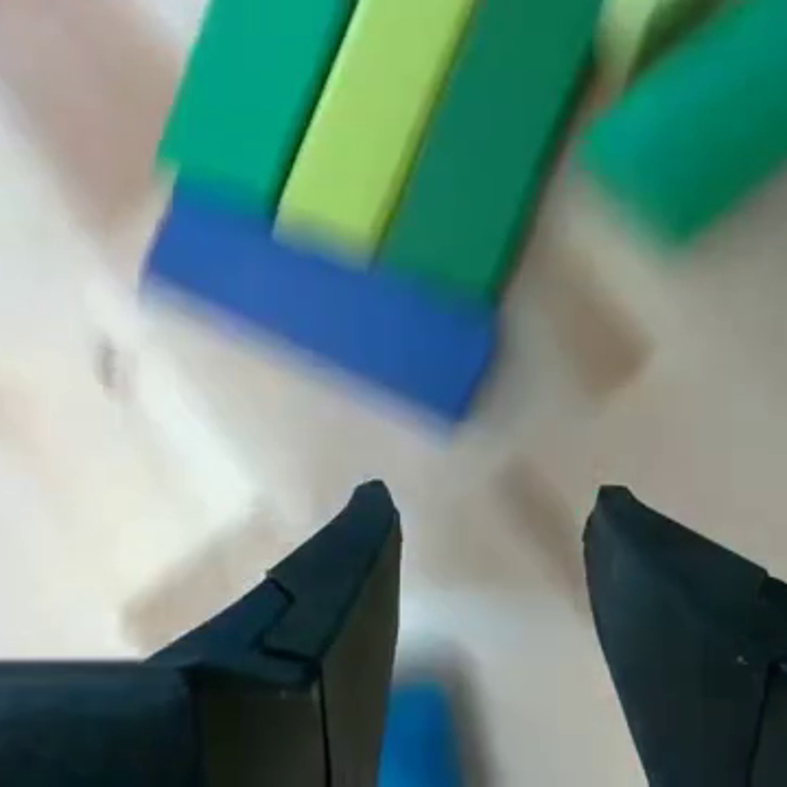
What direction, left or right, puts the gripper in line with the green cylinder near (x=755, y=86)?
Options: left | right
right
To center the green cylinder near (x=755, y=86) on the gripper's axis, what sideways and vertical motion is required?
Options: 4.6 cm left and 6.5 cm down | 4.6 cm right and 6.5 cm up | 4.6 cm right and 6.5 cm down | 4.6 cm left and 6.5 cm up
4.6 cm right and 6.5 cm up
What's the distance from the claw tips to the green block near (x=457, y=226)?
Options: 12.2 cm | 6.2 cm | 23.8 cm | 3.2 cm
6.2 cm
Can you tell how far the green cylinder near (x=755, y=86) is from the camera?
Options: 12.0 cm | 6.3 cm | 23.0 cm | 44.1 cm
12.0 cm
